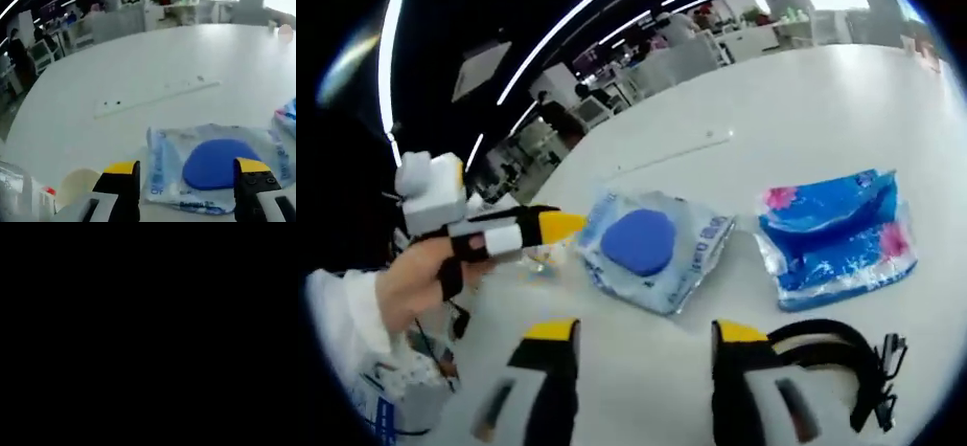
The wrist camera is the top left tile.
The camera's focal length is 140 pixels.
Camera-wise, the blue disc at column 212, row 163 or point column 126, row 153, which is closer?
[A] the blue disc at column 212, row 163 [B] point column 126, row 153
Answer:
[A]
Give an estimate of the distance between point column 204, row 191 and the blue disc at column 212, row 163.
[A] 2.5 inches [B] 4.2 inches [C] 1.5 inches
Answer:
[C]
Straight-line distance, point column 146, row 153 to point column 126, row 153?
[A] 0.5 inches [B] 2.0 inches [C] 1.3 inches [D] 0.8 inches
Answer:
[C]
What's the distance from my viewpoint to point column 146, row 153?
[A] 8.4 inches [B] 4.1 inches
Answer:
[A]
Please report the distance between the lens and point column 127, row 105.
[A] 11.9 inches [B] 21.2 inches
Answer:
[A]
